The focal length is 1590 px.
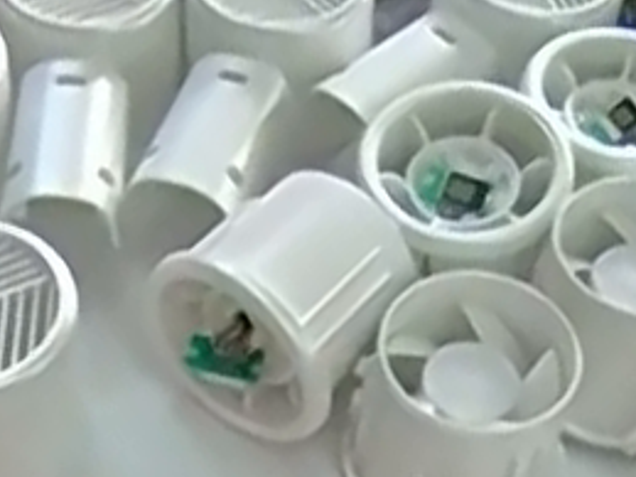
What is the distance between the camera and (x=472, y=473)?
1.274 feet

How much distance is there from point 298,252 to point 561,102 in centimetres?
10.2

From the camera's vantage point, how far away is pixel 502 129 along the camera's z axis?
447 mm

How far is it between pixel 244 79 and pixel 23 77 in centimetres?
6.3

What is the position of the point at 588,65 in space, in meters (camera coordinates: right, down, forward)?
(0.079, -0.051, 0.470)

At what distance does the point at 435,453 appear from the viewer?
38.9 centimetres

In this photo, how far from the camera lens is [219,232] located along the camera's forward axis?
421 mm

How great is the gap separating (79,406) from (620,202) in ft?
0.512

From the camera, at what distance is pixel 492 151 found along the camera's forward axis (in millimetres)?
445

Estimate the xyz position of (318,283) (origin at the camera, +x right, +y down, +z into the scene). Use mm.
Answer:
(0, 12, 403)

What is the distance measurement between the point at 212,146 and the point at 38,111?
1.96 inches

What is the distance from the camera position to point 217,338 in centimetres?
42.3

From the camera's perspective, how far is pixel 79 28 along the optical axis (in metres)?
0.462

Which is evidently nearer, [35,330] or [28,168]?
[35,330]

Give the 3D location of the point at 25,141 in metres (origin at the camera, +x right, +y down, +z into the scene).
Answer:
(-0.081, -0.027, 0.440)

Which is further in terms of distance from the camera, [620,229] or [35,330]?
[620,229]

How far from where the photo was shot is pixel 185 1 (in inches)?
18.56

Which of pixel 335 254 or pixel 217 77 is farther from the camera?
pixel 217 77

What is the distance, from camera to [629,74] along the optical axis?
47.3cm

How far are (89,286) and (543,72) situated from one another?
14.4cm

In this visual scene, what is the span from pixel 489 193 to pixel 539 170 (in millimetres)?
14
